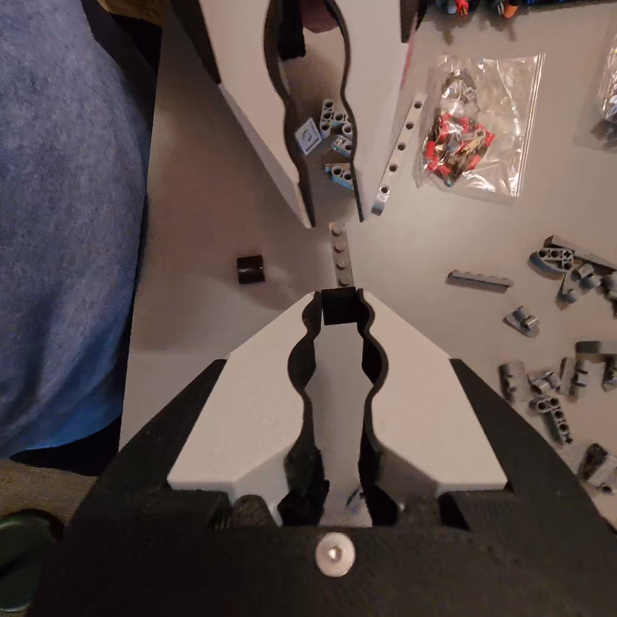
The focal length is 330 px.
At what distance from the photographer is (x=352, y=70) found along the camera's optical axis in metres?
0.125

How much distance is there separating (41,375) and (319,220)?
18.6cm

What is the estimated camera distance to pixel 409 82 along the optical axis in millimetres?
236

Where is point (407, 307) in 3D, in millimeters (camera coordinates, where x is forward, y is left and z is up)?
(211, -66, 0)

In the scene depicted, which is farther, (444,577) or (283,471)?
(283,471)

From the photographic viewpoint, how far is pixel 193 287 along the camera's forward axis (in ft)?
0.733

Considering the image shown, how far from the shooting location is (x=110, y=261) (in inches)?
8.17

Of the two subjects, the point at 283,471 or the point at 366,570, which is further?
the point at 283,471

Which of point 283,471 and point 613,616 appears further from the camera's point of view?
point 283,471

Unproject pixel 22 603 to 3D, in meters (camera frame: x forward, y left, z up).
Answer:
(0.870, 0.714, -0.748)

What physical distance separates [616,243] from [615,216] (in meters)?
0.019

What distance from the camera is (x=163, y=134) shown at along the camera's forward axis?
241 mm

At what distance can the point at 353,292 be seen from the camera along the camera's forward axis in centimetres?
14.8

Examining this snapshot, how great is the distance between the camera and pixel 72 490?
95.1 centimetres

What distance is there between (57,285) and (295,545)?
0.201 metres

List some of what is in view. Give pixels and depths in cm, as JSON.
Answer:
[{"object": "grey plate", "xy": [341, 256], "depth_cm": 15.7}]

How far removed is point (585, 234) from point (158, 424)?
270 millimetres

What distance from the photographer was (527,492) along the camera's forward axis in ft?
0.184
